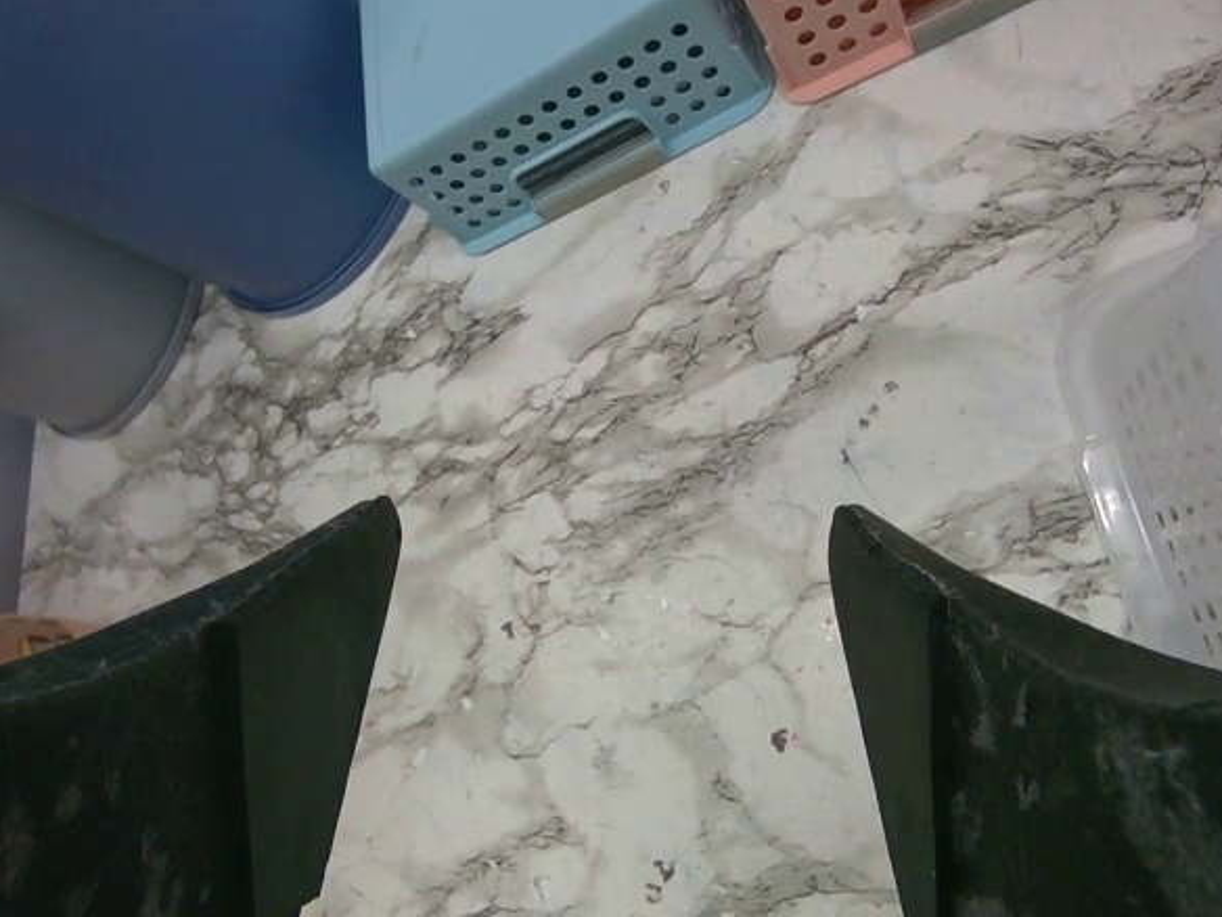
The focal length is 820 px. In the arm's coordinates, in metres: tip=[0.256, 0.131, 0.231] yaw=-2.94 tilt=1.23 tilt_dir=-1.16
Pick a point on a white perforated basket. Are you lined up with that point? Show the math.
White perforated basket: at (1181, 363)
Where the gripper would land if lowered straight down: (910, 605)
Error right in the image ≈ 0.102 m
Error up in the image ≈ 0.057 m
Image right, in the arm's axes = (cos(yaw), sin(yaw)) = (cos(-2.94), sin(-2.94)) = (-0.980, -0.200)
Image up, in the arm's axes = (-sin(yaw), cos(yaw)) = (0.200, -0.980)
Move = error right × image right + error up × image up = 0.102 × (-0.980, -0.200) + 0.057 × (0.200, -0.980) = (-0.089, -0.076) m
Goal = tip + move = (0.256, 0.131) + (-0.089, -0.076) = (0.167, 0.055) m
Length of the move = √((-0.089)² + (-0.076)²) = 0.117 m
Lined up (within 0.02 m)? 0.117 ≥ 0.02, so no
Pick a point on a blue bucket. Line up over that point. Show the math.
Blue bucket: at (166, 88)
Where the gripper would land if lowered straight down: (910, 605)
Error right in the image ≈ -0.300 m
Error up in the image ≈ 0.260 m
Image right, in the arm's axes = (cos(yaw), sin(yaw)) = (cos(-2.94), sin(-2.94)) = (-0.980, -0.200)
Image up, in the arm's axes = (-sin(yaw), cos(yaw)) = (0.200, -0.980)
Move = error right × image right + error up × image up = -0.300 × (-0.980, -0.200) + 0.260 × (0.200, -0.980) = (0.346, -0.195) m
Goal = tip + move = (0.256, 0.131) + (0.346, -0.195) = (0.602, -0.064) m
Length of the move = √(0.346² + (-0.195)²) = 0.397 m
Lined up before the move (within 0.02 m)? 0.397 ≥ 0.02, so no
